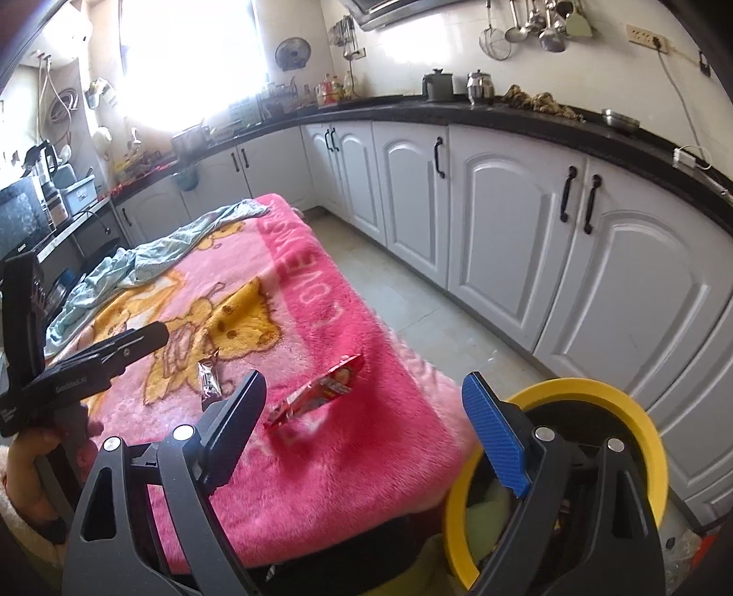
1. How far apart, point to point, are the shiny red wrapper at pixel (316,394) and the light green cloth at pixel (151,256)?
about 601 millimeters
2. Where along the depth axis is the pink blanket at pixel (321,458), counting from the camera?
about 194 millimeters
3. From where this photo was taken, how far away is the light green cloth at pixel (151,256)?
about 534 millimeters
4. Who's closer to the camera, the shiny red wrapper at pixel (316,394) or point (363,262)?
the shiny red wrapper at pixel (316,394)
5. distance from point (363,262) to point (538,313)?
about 929 millimeters
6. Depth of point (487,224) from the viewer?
about 699 millimeters
